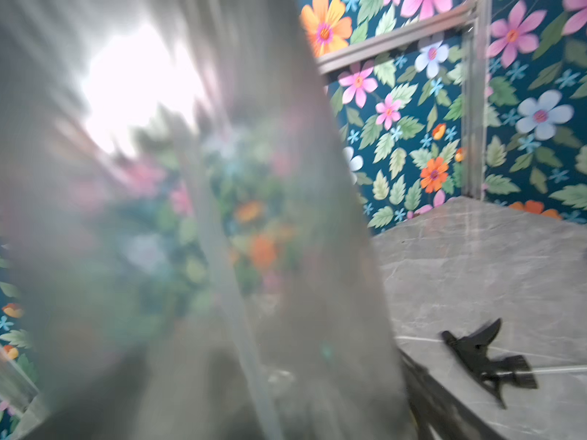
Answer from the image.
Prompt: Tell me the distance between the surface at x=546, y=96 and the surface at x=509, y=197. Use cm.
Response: 21.6 centimetres

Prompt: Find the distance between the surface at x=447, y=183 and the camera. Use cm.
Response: 72.5 centimetres

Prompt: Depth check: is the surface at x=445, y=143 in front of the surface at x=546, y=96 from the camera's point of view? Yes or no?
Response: No

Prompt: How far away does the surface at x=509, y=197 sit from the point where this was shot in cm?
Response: 66.7 centimetres

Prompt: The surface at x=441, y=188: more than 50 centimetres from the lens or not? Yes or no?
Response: Yes

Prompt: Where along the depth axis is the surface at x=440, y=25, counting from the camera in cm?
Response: 55.3 centimetres

